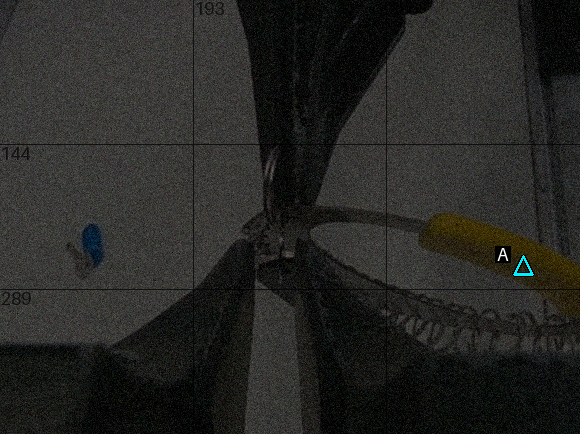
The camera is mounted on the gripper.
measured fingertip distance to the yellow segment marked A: 0.064 metres
